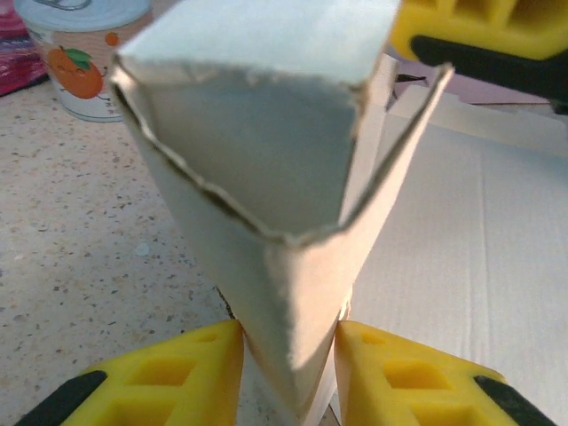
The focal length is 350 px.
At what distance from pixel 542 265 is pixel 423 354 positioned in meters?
0.157

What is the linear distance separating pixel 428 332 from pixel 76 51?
0.238 m

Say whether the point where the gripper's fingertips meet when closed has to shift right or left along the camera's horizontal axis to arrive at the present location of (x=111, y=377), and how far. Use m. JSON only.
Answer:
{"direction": "left", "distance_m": 0.033}

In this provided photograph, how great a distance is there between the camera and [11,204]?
0.184 meters

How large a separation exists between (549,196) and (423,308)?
0.422 ft

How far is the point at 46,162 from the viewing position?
8.07 inches

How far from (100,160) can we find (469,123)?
261 mm

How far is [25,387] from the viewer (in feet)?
0.427

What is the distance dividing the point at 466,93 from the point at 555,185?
0.106m

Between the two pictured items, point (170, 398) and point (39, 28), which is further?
point (39, 28)

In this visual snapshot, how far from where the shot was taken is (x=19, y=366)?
0.135 metres

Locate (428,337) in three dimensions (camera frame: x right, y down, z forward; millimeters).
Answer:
(65, 56, 154)

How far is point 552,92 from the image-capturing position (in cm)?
6.6

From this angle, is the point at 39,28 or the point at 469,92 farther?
the point at 469,92

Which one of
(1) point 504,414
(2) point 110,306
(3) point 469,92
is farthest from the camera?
(3) point 469,92

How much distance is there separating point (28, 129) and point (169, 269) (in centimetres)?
15.0

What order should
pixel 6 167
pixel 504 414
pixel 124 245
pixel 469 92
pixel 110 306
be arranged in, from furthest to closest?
pixel 469 92 → pixel 6 167 → pixel 124 245 → pixel 110 306 → pixel 504 414

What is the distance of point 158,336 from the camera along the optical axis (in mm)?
146

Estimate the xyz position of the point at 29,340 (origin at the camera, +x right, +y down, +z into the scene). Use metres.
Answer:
(-0.105, 0.053, 0.141)

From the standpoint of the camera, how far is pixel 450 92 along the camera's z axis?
286 millimetres

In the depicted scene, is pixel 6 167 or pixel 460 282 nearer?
pixel 460 282

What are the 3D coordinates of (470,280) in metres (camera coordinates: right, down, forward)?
(0.095, 0.035, 0.174)

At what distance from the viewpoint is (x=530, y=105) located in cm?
28.5

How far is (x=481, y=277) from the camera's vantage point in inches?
6.92

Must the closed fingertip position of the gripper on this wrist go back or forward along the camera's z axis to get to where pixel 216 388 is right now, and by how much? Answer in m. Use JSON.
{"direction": "back", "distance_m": 0.030}

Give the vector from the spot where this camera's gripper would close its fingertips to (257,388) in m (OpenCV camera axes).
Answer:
(-0.012, 0.035, 0.043)

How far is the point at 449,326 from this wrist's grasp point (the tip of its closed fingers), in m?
0.101
